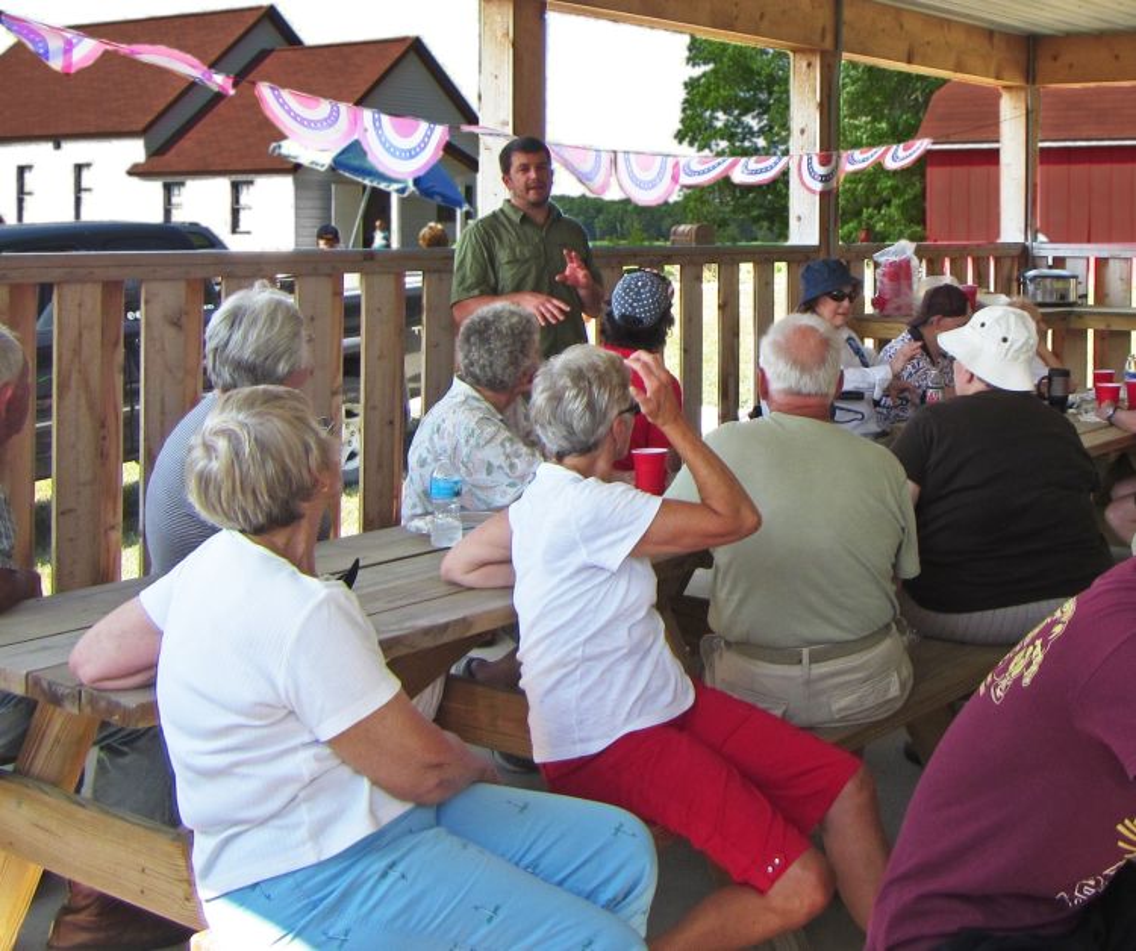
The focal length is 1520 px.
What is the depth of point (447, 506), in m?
3.535
